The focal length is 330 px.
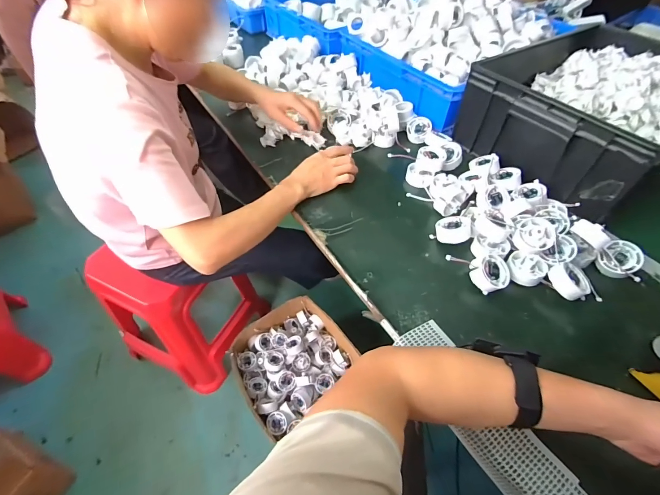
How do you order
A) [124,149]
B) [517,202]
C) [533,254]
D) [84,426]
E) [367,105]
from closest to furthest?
[124,149]
[533,254]
[517,202]
[367,105]
[84,426]

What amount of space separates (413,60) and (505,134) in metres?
0.298

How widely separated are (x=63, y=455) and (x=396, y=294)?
117.9 centimetres

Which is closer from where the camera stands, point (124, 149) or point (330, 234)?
point (124, 149)

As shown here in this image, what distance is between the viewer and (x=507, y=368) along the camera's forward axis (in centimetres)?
33.7

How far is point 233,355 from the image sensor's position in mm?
942

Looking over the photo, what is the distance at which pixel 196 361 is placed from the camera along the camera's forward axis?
1.009m

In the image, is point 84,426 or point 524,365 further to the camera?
point 84,426

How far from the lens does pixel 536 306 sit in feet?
1.607

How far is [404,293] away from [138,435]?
1.054 m

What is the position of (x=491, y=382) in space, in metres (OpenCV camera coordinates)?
(0.161, 0.135, 0.327)

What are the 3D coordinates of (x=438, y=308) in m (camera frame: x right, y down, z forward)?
(0.161, 0.091, 0.485)

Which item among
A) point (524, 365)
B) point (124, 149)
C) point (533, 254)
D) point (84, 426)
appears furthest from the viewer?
point (84, 426)

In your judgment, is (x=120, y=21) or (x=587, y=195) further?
(x=587, y=195)

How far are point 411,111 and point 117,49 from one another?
58.1 cm

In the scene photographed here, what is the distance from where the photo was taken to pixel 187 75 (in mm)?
747

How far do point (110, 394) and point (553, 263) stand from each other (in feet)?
4.394

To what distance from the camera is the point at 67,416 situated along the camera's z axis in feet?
3.540

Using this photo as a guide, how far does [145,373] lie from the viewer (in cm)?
114.4

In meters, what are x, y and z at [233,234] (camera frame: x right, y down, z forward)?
(-0.148, -0.020, 0.503)

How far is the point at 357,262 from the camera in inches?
20.93

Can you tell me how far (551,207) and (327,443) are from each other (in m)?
0.561

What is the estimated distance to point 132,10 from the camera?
462 mm
